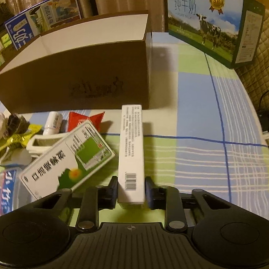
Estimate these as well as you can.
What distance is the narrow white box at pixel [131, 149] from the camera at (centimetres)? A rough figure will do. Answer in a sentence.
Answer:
Seen from the camera, the narrow white box at pixel [131, 149] lies at a depth of 15 cm.
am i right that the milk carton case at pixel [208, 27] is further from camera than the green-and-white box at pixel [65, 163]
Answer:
yes
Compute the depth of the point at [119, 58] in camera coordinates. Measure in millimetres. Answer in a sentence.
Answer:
The depth of the point at [119, 58] is 176 mm.
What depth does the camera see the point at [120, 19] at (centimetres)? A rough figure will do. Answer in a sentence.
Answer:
The estimated depth of the point at [120, 19] from the camera is 32 cm.
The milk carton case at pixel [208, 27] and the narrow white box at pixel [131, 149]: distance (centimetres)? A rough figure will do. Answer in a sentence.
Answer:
Between the milk carton case at pixel [208, 27] and the narrow white box at pixel [131, 149], the distance is 38 cm.
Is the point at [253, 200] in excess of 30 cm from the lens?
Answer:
no
